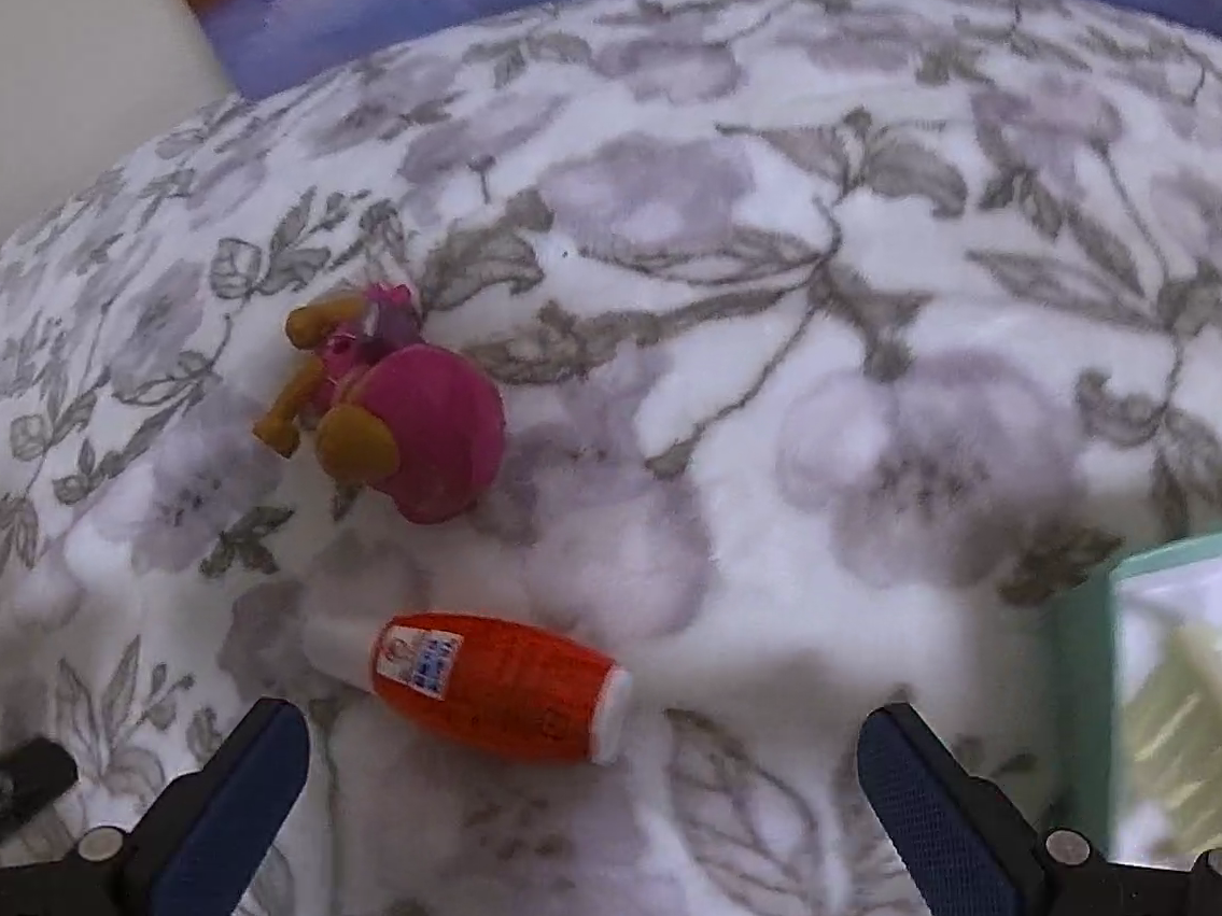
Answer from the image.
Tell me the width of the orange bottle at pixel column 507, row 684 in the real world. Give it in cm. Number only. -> 2.6
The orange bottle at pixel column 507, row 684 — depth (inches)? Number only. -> 4.9
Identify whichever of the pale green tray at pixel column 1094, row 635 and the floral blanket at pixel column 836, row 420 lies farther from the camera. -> floral blanket
